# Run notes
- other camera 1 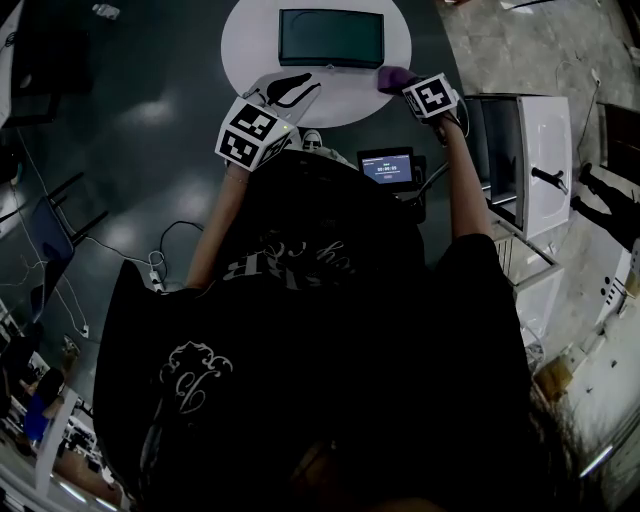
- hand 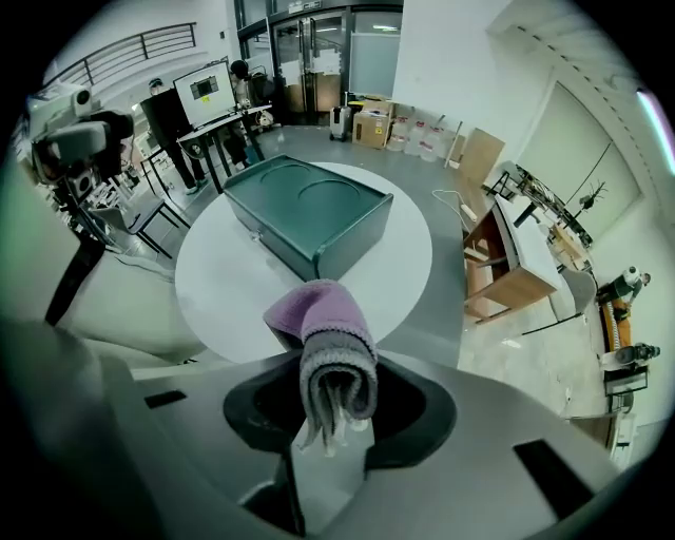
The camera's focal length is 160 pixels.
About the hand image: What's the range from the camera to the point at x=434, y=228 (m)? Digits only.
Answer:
1.19
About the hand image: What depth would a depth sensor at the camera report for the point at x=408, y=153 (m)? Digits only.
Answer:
2.02
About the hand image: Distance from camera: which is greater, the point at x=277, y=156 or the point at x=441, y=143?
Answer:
point at x=441, y=143
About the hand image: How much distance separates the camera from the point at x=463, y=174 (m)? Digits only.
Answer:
2.05
